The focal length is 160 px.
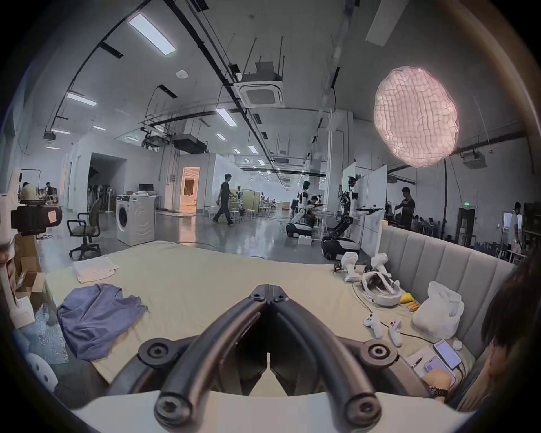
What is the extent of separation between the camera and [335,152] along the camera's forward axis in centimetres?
580.6

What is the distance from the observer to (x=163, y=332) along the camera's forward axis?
350 millimetres

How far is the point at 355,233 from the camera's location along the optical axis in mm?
3769

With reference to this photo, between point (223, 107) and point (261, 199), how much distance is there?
4.650m

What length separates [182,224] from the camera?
4.584 meters

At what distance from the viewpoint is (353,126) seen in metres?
5.552

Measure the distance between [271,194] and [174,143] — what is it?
529.0cm

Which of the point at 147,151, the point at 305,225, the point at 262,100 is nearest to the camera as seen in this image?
the point at 262,100

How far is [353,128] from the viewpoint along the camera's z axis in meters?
6.153

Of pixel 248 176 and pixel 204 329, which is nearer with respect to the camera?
pixel 204 329

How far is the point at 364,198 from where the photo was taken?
10.811ft

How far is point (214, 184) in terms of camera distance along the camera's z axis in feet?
23.975

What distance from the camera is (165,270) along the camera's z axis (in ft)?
2.514

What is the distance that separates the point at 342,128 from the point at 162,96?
7911 mm

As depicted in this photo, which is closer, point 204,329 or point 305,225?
point 204,329

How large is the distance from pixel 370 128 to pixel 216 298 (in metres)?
8.585

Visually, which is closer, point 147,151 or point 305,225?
point 305,225

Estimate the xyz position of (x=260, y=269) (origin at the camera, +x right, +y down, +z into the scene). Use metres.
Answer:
(-0.066, 0.345, 1.008)

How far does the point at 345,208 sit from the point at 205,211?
6221mm

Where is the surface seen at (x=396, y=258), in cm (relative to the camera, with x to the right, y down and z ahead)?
(83.1, 27.4, 81.9)

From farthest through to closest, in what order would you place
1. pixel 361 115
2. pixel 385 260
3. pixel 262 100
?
pixel 361 115 > pixel 262 100 > pixel 385 260

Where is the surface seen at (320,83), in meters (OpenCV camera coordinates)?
(1.694, -4.524, 4.016)

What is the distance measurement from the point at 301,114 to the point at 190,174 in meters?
6.166
